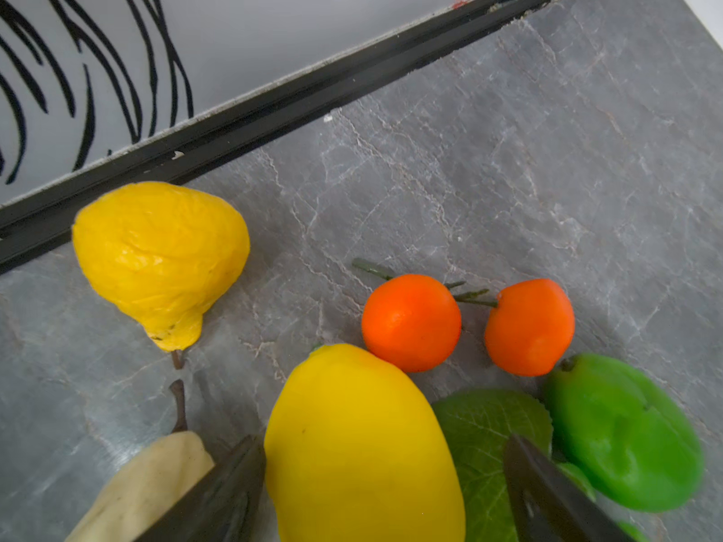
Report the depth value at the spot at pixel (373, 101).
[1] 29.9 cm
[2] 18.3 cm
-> 2
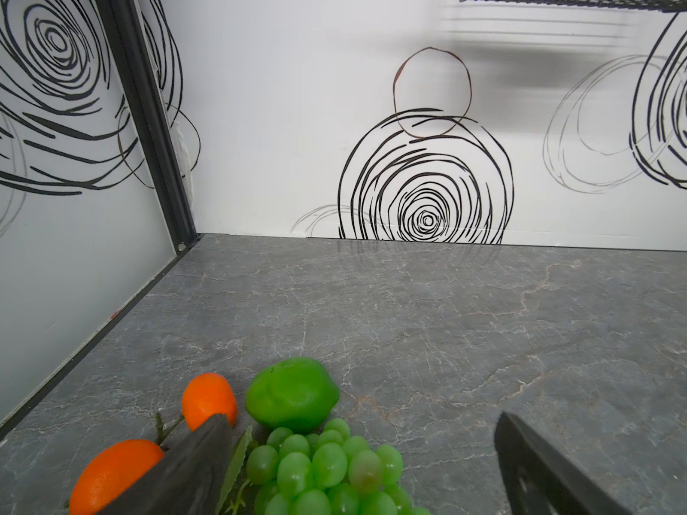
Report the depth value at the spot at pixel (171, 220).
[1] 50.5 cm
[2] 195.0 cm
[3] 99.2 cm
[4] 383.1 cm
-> 1
